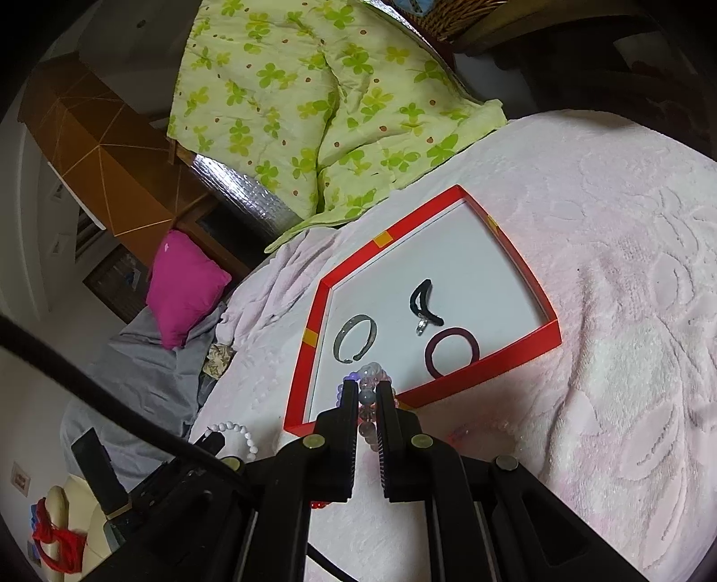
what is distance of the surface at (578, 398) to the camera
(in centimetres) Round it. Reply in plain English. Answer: The surface at (578, 398) sits 12 cm from the camera.
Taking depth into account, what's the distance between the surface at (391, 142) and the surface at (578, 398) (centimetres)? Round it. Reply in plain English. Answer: As the crow flies, the surface at (391, 142) to the surface at (578, 398) is 77 cm.
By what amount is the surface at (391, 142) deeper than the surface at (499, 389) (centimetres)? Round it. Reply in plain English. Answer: Subtracting the depth of the surface at (499, 389) from that of the surface at (391, 142) gives 49 cm.
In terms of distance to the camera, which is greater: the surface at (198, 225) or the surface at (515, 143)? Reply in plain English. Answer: Depth comparison of the surface at (198, 225) and the surface at (515, 143): the farther is the surface at (198, 225).
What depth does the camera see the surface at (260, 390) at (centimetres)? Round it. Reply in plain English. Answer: Measured from the camera, the surface at (260, 390) is 43 cm away.
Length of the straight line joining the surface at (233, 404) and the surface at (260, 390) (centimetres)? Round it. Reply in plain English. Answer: The surface at (233, 404) and the surface at (260, 390) are 12 cm apart.
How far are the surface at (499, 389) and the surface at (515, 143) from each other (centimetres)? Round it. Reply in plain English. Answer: The surface at (515, 143) lies at a distance from the surface at (499, 389) of about 45 cm.
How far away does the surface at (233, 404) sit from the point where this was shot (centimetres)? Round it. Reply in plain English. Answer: The surface at (233, 404) appears at a camera distance of 49 cm.
